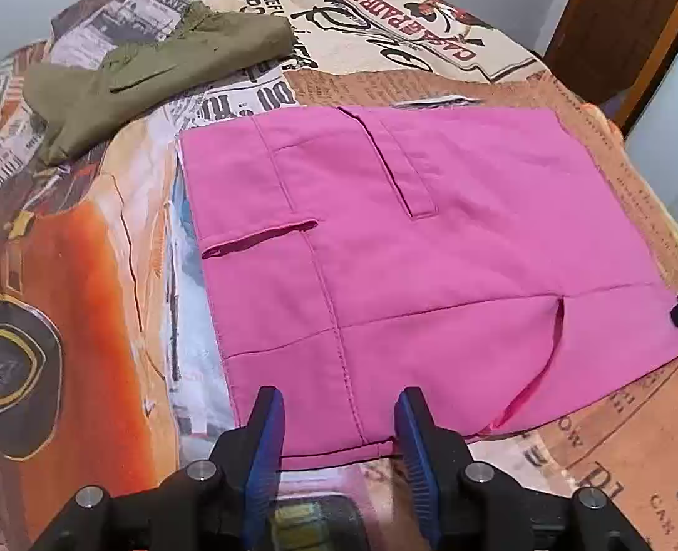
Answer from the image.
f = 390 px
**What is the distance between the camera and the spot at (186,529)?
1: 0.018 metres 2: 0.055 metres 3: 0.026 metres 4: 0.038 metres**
2

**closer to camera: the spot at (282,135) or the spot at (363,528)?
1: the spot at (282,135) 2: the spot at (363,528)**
2

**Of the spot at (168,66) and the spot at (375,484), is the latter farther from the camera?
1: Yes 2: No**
2

